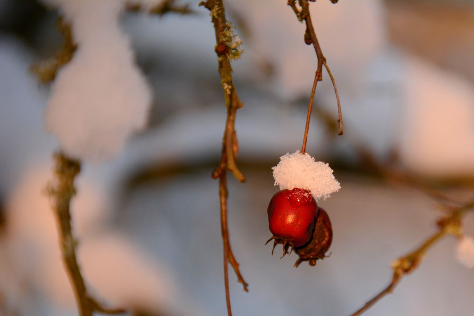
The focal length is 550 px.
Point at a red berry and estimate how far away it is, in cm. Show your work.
Pixel: (292, 217)
Edges: (284, 255), (297, 187)
Size in pixels = √((297 - 284)² + (255 - 187)²) = 69 px
True size ≈ 1.2 cm
Distance = focal length × true size / size in pixels = 550 × 1.2 / 69 = 9.6 cm
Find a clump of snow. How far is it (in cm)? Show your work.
Pixel: (305, 175)
Edges: (276, 165), (340, 186)
Size in pixels = √((340 - 276)² + (186 - 165)²) = 67 px
True size ≈ 1.2 cm
Distance = focal length × true size / size in pixels = 550 × 1.2 / 67 = 9.9 cm
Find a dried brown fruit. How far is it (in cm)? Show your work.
Pixel: (316, 241)
Edges: (297, 267), (328, 216)
Size in pixels = √((328 - 297)² + (267 - 216)²) = 60 px
True size ≈ 1.1 cm
Distance = focal length × true size / size in pixels = 550 × 1.1 / 60 = 10.1 cm
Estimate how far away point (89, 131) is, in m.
0.11
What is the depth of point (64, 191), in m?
0.11
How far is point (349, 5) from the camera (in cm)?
14.8
